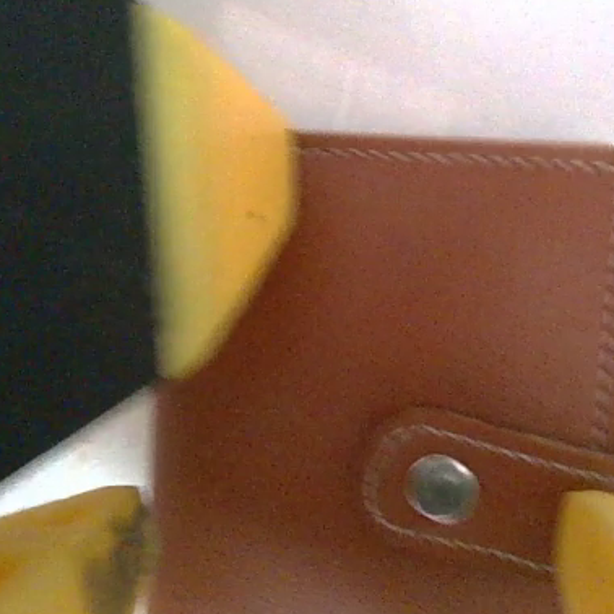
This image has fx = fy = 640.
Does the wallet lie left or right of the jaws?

Right.

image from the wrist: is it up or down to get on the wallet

Up.

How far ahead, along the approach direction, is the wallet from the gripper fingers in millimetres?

12 mm.

